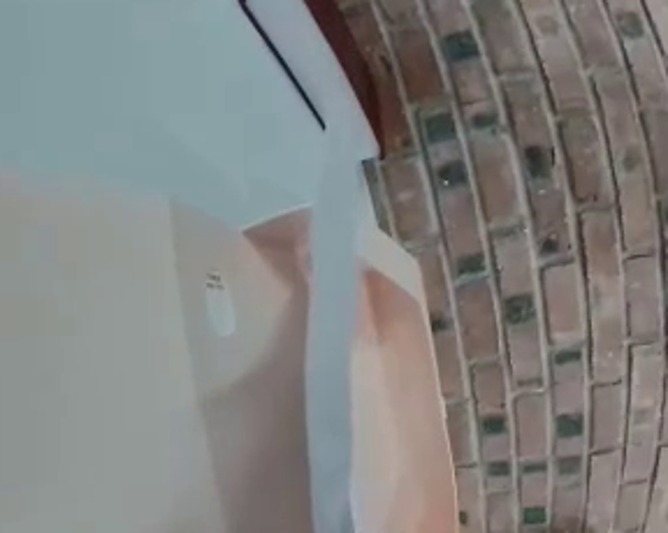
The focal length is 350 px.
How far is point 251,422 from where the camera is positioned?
0.161 metres

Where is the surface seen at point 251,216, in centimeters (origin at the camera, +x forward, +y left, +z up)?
(21.7, 4.9, 3.1)

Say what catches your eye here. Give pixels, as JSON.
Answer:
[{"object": "sheet", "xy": [337, 473]}]

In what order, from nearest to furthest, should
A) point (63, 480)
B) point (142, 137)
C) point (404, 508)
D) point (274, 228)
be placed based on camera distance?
point (63, 480), point (142, 137), point (274, 228), point (404, 508)

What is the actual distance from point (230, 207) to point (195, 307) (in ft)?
0.228

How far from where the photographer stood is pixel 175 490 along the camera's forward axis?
10.8cm

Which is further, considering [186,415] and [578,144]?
[578,144]

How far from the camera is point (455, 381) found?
20.23 inches

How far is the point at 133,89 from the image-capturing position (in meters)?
0.156

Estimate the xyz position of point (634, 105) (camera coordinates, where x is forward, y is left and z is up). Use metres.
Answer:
(0.402, -0.402, 0.252)

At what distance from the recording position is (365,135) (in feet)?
1.334

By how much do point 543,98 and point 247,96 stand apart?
0.408 meters

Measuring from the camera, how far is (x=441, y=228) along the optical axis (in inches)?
19.95

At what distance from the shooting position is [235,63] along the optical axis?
0.253 meters

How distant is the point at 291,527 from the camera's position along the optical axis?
0.154m

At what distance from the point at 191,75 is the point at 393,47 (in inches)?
16.05

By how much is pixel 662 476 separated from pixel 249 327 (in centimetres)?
72.3

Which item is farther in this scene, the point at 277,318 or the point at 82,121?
the point at 277,318
